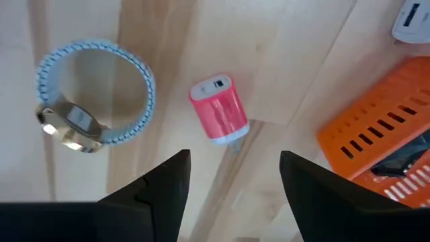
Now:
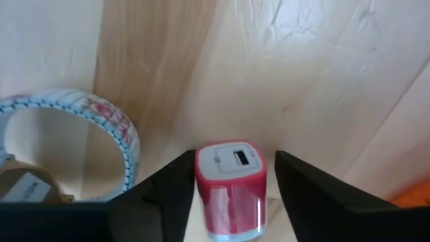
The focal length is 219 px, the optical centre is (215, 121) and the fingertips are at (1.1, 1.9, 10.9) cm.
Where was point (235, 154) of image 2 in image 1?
[215, 83]
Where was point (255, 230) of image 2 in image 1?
[242, 129]
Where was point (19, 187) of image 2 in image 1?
[72, 116]
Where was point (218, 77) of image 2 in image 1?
[209, 24]
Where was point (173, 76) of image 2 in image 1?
[176, 26]
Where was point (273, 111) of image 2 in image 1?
[249, 49]
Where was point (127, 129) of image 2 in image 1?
[147, 66]
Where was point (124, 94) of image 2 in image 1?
[141, 42]
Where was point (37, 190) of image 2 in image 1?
[84, 119]
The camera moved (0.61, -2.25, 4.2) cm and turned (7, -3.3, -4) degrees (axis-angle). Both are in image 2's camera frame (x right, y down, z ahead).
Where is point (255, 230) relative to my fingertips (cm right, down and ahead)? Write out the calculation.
In image 1: (242, 129)
Lens distortion: small
Without the rotation = (242, 129) rotated by (-7, 3.3, 4) degrees = (254, 159)
Parallax in y = 159 - 230 = -71 px
Pixels from centre = 159 - 121 = 38 px
Depth = (focal length * move down - pixels from centre * move ahead) / parallax = (219 * (-2.25) - 38 * 4.2) / (-71) = (-492.75 - 159.6) / (-71) = -652.35 / (-71) = 9.2 cm
Right of the camera = (x - centre x) * depth / focal length = (255 - 215) * 9.2 / 219 = 1.7 cm
Down from the camera = (y - centre y) * depth / focal length = (230 - 121) * 9.2 / 219 = 4.6 cm
From the fingertips = (right, down, depth) - fingertips = (1.7, 4.6, 9.2) - (1.1, 1.9, 10.9) = (0.6, 2.7, -1.7) cm
Between the fingers? no
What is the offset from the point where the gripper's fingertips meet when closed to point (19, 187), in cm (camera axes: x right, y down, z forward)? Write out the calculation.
In image 1: (72, 116)
Lens distortion: small
Without the rotation = (72, 116) rotated by (-7, 3.3, 4) degrees = (89, 133)
Parallax in x = 89 - 19 = 70 px
Pixels from centre = 89 - 215 = -126 px
Depth = (focal length * move right - pixels from centre * move ahead) / parallax = (219 * 0.61 - (-126) * 4.2) / 70 = (133.59 - (-529.2)) / 70 = 662.79 / 70 = 9.5 cm
Right of the camera = (x - centre x) * depth / focal length = (19 - 215) * 9.5 / 219 = -8.5 cm
Down from the camera = (y - centre y) * depth / focal length = (187 - 121) * 9.5 / 219 = 2.9 cm
From the fingertips = (right, down, depth) - fingertips = (-8.5, 2.9, 9.5) - (1.1, 1.9, 10.9) = (-9.6, 1.0, -1.4) cm
Between the fingers? no
